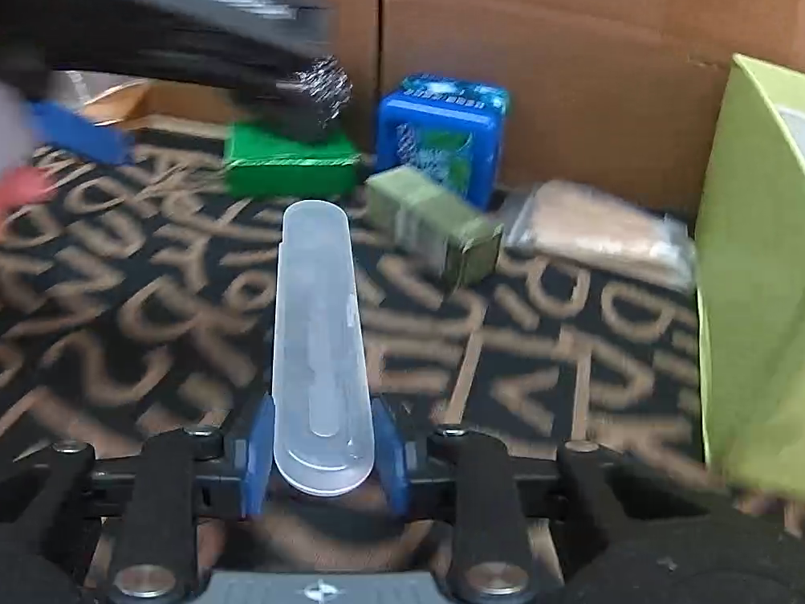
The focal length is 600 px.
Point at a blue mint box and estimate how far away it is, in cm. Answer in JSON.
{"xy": [441, 136], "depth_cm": 25.1}
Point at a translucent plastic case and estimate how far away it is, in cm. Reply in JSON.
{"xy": [320, 336], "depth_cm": 14.2}
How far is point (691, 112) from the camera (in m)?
0.244
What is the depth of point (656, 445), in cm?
16.0
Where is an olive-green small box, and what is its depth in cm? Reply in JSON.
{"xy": [432, 224], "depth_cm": 22.7}
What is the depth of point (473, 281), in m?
0.230
